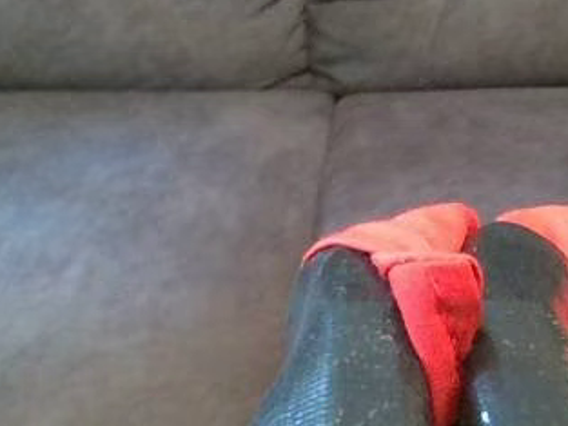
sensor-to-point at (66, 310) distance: 484 mm
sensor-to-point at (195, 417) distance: 429 mm
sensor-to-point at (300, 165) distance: 627 mm
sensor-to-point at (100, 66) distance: 750 mm
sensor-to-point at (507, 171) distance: 565 mm
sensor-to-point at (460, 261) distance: 69 mm
